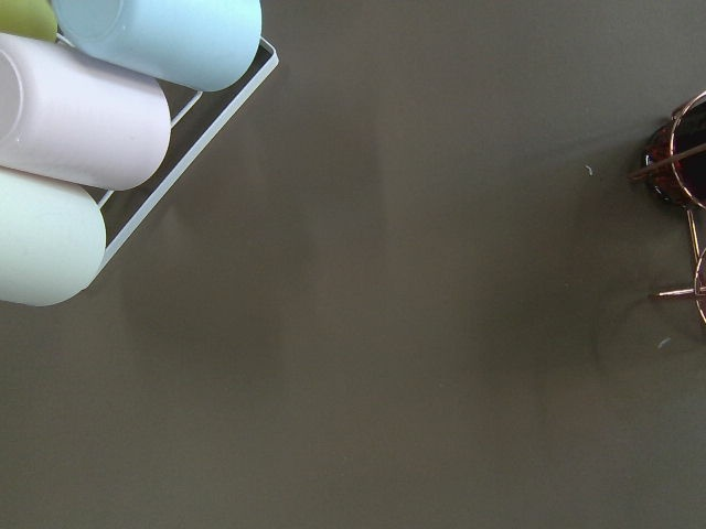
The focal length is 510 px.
The spot at pixel (73, 254) lies at roughly two hundred seventy-nine millimetres from the camera.
Looking at the spot at pixel (273, 336) and the spot at pixel (19, 45), the one further back is the spot at pixel (273, 336).
In this image, the depth of the spot at pixel (316, 414) is roughly three hundred seventy-six millimetres.
Comparing the spot at pixel (328, 270) and the spot at pixel (177, 35), the more distant object is the spot at pixel (328, 270).
The spot at pixel (91, 441) appears at a camera distance of three hundred seventy-eight millimetres.
The spot at pixel (328, 270) and the spot at pixel (19, 45) sit about two hundred twenty-seven millimetres from each other.
